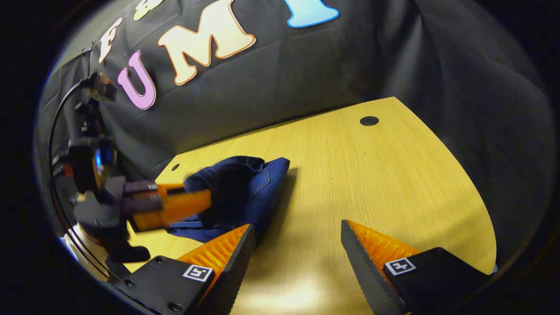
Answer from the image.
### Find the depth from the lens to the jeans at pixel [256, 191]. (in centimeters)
Around 31.4 cm.

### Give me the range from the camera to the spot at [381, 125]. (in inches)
16.0 in, roughly.

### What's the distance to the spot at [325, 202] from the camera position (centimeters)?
Estimated at 30.4 cm.

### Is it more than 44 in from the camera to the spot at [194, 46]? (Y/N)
N.

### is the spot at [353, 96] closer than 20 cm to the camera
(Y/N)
N.

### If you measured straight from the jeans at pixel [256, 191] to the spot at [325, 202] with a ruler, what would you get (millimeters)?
~128 mm

